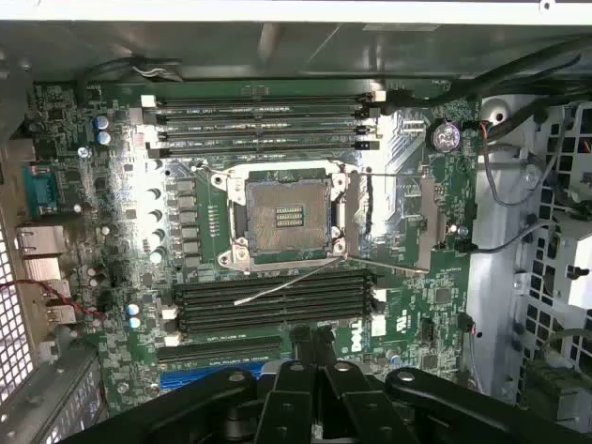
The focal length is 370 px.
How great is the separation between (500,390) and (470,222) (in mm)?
177

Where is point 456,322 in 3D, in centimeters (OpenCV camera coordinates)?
(13.1, 8.2, 30.0)

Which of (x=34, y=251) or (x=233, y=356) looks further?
(x=233, y=356)

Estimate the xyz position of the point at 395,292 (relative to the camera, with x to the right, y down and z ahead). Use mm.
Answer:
(77, 55, 285)

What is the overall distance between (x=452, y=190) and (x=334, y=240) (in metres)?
0.097

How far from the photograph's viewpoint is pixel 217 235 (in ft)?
0.830

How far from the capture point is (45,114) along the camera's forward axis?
0.735 ft

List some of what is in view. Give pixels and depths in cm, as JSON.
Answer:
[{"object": "socket", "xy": [286, 218], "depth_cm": 25.7}]

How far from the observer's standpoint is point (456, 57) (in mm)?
182

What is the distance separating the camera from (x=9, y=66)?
16.6cm

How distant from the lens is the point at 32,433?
7.31 inches

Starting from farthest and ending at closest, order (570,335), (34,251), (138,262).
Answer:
(570,335), (138,262), (34,251)

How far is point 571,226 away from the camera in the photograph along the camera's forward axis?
0.222m

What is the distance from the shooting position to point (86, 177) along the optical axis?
234 mm

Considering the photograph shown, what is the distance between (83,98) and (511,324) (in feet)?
1.220

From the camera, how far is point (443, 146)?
10.27 inches

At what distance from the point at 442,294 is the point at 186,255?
198mm

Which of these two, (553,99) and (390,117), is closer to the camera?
(390,117)
